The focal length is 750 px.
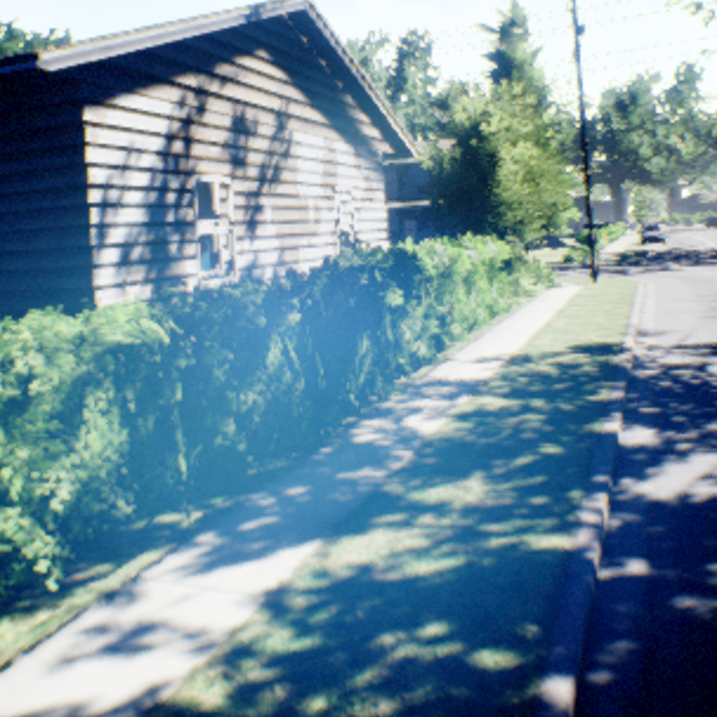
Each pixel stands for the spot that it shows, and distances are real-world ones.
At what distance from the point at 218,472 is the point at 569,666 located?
4.48m

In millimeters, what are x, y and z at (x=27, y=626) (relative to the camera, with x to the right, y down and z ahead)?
(-2356, 1814, 5675)

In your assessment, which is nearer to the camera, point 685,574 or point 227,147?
point 685,574

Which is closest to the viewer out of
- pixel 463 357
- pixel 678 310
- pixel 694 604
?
pixel 694 604

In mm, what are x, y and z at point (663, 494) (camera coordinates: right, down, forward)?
(2829, 1168, 7563)

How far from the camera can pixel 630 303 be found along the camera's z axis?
22166mm

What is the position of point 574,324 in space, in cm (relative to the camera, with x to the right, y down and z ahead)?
(512, -99, 1849)

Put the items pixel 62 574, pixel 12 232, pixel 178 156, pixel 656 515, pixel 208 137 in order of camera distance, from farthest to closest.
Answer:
pixel 208 137
pixel 178 156
pixel 12 232
pixel 656 515
pixel 62 574

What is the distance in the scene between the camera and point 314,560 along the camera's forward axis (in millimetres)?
6241

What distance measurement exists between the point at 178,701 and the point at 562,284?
2753 cm

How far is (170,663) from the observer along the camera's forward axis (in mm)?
4925

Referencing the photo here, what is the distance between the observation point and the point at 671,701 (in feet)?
14.9

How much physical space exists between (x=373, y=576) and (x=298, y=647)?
1.02 m

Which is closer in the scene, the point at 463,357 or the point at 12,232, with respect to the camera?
the point at 12,232

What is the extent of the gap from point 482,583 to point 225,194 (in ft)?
23.6

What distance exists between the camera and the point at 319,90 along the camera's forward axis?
45.7 ft

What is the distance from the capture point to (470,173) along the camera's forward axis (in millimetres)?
20686

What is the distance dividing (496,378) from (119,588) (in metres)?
7.98

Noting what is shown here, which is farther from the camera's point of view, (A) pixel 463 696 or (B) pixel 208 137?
(B) pixel 208 137

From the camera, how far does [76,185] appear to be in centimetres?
820

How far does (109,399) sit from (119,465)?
0.61 metres

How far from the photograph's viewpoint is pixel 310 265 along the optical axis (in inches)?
536

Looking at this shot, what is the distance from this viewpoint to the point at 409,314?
13401 mm
